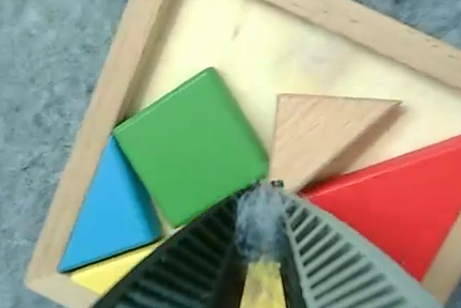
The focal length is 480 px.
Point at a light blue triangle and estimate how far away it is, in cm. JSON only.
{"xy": [117, 220], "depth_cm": 14.7}
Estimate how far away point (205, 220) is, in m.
0.115
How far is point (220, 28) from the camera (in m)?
0.141
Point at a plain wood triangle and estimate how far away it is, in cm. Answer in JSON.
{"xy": [317, 126], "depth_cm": 13.8}
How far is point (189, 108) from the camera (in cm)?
13.8
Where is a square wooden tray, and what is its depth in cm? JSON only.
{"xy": [207, 4], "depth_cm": 14.0}
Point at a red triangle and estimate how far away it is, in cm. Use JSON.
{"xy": [404, 201], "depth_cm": 13.4}
